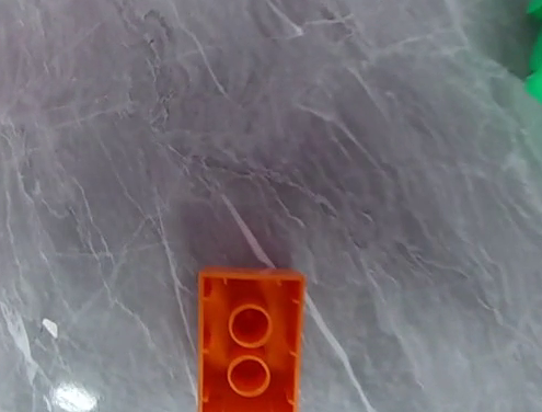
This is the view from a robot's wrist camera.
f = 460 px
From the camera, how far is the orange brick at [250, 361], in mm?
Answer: 135 mm
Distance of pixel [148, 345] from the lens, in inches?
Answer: 6.0 in
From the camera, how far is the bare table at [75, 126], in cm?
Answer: 15.4 cm
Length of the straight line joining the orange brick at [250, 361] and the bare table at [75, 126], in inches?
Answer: 4.0 in
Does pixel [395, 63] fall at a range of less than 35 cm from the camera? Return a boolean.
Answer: true
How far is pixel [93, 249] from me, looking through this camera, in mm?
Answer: 153 mm
